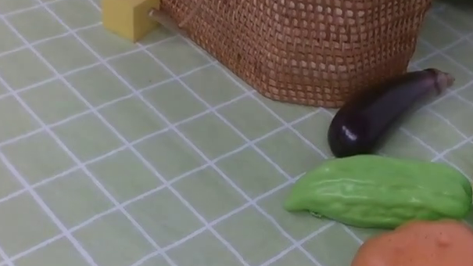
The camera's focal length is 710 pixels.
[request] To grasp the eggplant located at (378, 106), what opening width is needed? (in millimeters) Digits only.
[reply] 37
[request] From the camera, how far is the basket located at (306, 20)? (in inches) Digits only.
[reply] 20.5
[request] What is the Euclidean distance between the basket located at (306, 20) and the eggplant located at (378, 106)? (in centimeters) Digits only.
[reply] 8.5
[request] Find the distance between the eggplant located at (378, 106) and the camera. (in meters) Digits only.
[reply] 0.539
